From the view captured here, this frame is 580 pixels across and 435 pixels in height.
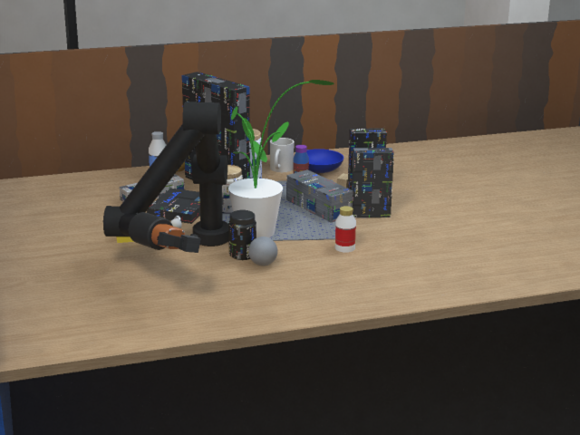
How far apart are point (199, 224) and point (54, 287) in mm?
397

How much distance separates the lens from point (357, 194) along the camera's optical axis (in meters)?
2.508

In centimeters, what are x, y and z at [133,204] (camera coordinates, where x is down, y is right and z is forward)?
(-2.9, -34.2, 218.3)

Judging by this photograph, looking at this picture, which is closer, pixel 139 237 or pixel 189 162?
pixel 139 237

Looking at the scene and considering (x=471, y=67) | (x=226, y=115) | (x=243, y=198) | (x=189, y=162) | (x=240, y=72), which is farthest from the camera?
(x=471, y=67)

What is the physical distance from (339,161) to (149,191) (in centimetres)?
77.6

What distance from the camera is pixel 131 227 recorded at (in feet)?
6.999

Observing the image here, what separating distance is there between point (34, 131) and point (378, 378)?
124.2 cm

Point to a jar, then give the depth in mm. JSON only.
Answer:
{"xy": [241, 233], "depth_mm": 2266}

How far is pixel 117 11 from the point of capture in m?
5.124

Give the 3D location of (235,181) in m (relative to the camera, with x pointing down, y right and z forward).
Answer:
(-0.087, -0.134, 2.429)

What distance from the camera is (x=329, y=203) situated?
2.483m

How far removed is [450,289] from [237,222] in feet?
1.636

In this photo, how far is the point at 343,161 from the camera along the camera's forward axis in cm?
291.7

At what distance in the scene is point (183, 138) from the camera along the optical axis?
2.149 m

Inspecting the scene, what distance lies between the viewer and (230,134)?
258.6 centimetres

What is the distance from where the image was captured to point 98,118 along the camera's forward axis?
290.9 cm
